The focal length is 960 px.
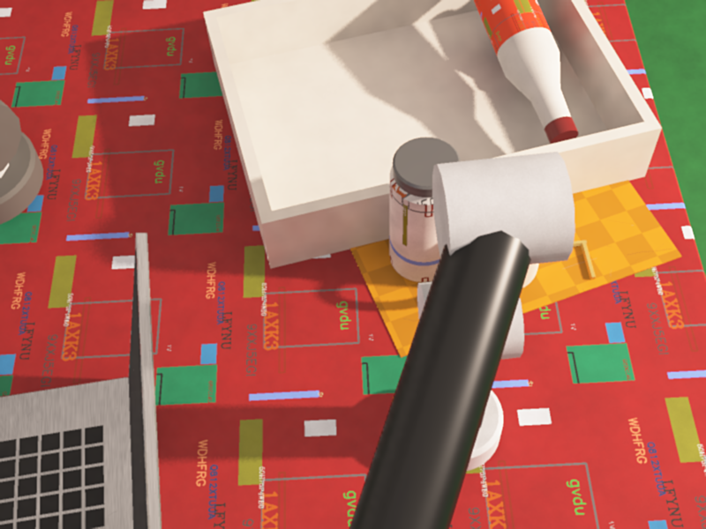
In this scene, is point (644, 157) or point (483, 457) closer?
point (483, 457)

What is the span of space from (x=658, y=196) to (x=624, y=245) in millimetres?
76

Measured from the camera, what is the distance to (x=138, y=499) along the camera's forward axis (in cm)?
69.6

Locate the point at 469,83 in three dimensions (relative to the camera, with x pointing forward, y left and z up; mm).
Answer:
(1075, -130, 204)

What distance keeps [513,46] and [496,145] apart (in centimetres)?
10.6

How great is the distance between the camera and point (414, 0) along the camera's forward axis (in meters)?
1.101

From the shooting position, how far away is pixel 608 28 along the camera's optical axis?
1.120 meters

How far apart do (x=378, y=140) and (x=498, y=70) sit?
0.171m

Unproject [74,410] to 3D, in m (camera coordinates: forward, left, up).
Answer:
(0.856, 0.249, -0.131)

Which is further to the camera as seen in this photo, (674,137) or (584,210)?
(674,137)

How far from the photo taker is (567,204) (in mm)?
495

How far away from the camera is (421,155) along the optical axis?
82.7 centimetres

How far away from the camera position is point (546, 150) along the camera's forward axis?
3.030 feet

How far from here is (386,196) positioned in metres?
0.903

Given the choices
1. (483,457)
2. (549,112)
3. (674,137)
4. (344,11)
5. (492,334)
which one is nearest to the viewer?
(492,334)

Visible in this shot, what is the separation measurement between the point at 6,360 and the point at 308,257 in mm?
302

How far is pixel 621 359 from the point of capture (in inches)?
34.62
